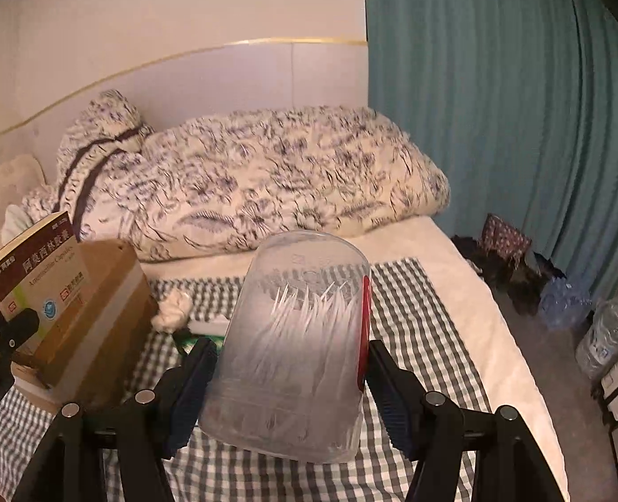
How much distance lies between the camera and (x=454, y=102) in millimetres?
1127

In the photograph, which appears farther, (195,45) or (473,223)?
(473,223)

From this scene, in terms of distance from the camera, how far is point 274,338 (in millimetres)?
101

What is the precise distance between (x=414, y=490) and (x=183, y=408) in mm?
67

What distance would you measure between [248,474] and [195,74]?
137.5 centimetres

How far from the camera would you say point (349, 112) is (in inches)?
31.32

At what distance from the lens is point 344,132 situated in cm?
72.1

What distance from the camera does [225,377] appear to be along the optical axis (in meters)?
0.090

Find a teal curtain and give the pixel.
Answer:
(513, 105)

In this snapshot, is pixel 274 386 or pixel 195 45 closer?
pixel 274 386

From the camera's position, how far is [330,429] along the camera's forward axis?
3.11 inches

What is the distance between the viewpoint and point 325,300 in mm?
115

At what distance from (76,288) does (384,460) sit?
0.369m

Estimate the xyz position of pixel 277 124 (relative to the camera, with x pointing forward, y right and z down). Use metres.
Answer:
(0.757, -0.088, -0.380)

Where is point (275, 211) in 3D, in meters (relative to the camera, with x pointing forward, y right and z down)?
(0.585, -0.070, -0.085)

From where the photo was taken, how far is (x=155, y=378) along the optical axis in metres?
0.333

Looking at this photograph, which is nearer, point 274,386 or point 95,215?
point 274,386

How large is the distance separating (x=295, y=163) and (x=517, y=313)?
1440 mm
